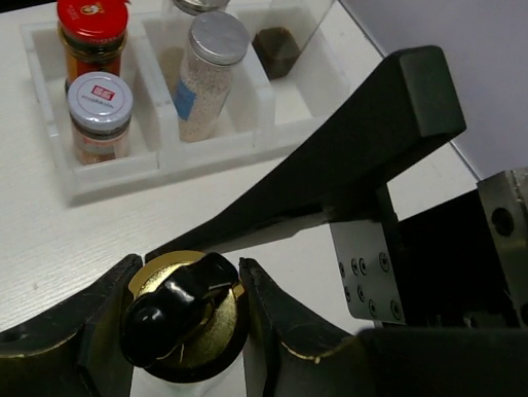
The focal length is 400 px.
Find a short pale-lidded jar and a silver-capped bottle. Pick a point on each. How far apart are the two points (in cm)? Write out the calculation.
Short pale-lidded jar: at (100, 115), depth: about 38.1 cm
Silver-capped bottle: at (212, 72), depth: about 39.5 cm
Gap across the image: about 11.6 cm
Depth gap = 39.5 - 38.1 = 1.4 cm
Total distance = sqrt(gap across the image^2 + depth gap^2) = sqrt(11.6^2 + 1.4^2) = 11.7 cm
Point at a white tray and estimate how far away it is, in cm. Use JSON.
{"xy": [121, 175], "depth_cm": 43.3}
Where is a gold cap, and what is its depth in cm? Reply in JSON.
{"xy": [193, 324], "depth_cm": 10.9}
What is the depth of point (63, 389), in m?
0.066
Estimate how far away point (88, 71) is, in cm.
40.8
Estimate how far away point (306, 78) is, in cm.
56.6
